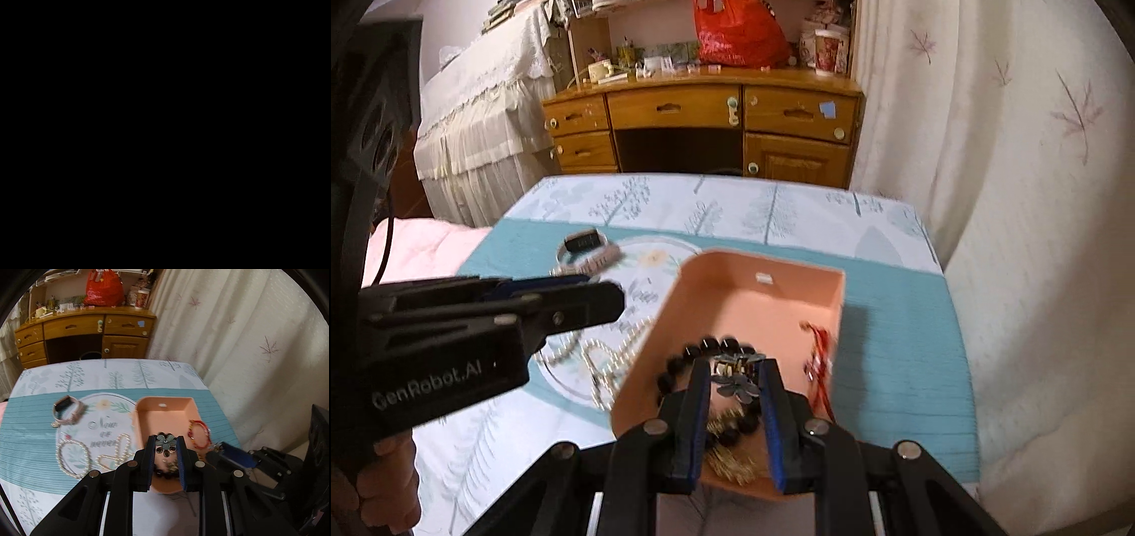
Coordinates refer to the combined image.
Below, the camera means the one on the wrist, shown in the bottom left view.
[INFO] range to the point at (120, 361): 37 centimeters
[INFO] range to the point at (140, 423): 25 centimeters
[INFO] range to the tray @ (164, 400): 26 centimeters
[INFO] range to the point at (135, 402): 29 centimeters
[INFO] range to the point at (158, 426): 26 centimeters
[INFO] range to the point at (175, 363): 45 centimeters
